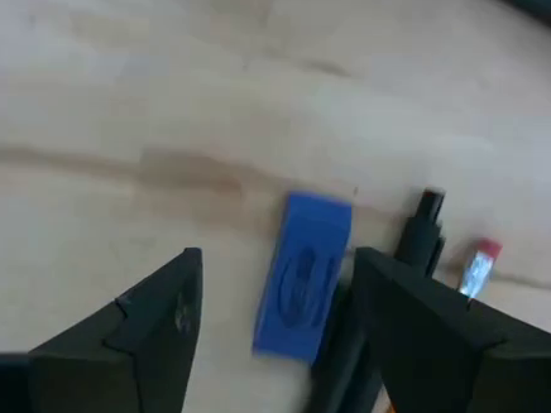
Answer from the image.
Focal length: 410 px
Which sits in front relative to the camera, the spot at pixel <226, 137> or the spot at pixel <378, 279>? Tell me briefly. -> The spot at pixel <378, 279> is closer to the camera.
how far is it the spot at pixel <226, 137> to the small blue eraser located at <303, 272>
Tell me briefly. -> I get 49 millimetres.
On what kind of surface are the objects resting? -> A light wooden surface
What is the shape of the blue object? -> A rectangular block
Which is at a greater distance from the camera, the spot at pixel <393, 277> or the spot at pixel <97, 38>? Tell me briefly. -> The spot at pixel <97, 38> lies farther out.
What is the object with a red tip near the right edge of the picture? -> It appears to be the eraser end of a pencil, with a shiny metal band below the red tip.
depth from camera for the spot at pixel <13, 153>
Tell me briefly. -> Depth: 119 millimetres.
